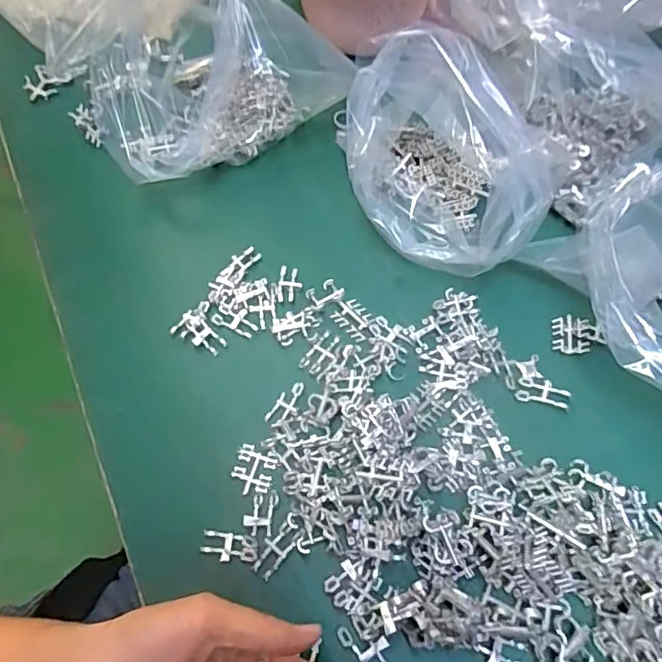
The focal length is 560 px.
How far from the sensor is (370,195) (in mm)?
404

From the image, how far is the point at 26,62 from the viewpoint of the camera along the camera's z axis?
53.1 cm

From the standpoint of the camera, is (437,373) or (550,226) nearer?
(437,373)

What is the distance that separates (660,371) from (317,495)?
0.685ft

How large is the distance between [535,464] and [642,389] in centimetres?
9.3

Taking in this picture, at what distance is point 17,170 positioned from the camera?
48.7cm

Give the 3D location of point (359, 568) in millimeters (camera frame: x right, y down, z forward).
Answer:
(16, 136, 321)

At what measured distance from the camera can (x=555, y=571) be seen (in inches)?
12.17

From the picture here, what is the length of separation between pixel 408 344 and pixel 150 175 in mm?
234

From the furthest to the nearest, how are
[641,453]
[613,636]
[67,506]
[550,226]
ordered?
[67,506] > [550,226] > [641,453] > [613,636]

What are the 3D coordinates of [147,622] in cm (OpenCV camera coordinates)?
(-8.3, 13.1, 25.3)

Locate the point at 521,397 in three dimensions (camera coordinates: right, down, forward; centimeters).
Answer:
(12.6, 4.4, 37.1)

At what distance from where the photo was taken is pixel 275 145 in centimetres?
49.1

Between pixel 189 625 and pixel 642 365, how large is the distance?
272mm

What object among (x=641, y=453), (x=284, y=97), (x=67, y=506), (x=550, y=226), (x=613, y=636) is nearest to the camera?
(x=613, y=636)

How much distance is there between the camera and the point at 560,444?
35.5 cm

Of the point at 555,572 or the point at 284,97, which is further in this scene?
the point at 284,97

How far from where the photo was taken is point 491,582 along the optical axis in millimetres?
317

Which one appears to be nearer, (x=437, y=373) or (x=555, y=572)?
(x=555, y=572)

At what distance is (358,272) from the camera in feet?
1.499

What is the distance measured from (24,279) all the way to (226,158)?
1007 millimetres

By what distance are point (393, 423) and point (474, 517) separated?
71mm

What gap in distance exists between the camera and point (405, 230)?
422 millimetres
